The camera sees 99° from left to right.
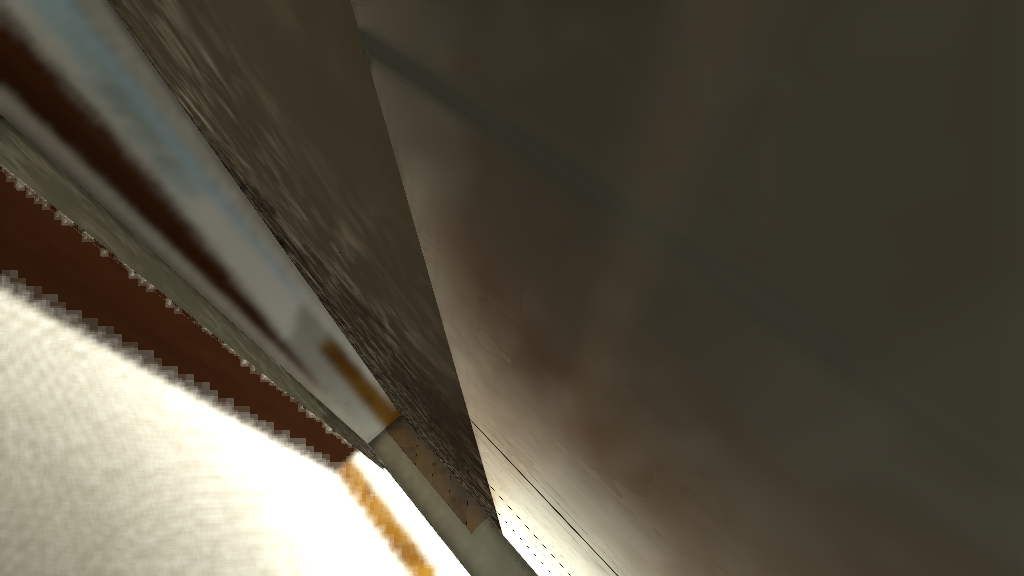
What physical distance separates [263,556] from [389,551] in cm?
33.6

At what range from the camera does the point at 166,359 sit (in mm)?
329

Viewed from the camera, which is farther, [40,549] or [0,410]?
[0,410]

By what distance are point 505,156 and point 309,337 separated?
983 millimetres

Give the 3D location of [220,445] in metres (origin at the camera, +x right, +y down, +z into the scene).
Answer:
(-0.196, 0.106, 0.297)

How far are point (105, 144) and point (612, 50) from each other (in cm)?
66.6

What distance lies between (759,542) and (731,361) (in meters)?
0.07

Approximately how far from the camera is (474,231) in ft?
0.40

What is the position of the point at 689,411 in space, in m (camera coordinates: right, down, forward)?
(0.039, 0.027, 0.097)

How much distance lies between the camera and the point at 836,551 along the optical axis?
0.292 ft

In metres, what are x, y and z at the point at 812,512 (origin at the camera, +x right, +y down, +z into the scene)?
(0.059, 0.044, 0.087)

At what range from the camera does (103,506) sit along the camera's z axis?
15.6 cm

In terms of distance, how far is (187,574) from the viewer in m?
0.17

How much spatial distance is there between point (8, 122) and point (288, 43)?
1.697 feet

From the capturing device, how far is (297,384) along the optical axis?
962 millimetres

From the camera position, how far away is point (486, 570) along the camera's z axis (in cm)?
130.9

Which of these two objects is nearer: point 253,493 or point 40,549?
point 40,549

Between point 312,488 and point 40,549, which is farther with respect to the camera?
point 312,488

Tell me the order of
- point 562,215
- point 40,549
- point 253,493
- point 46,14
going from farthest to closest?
1. point 46,14
2. point 253,493
3. point 40,549
4. point 562,215

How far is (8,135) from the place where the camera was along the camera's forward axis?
15.78 inches

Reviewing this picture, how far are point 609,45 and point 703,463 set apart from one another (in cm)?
9.6

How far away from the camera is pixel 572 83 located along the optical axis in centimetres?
6.5

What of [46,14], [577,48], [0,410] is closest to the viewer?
[577,48]
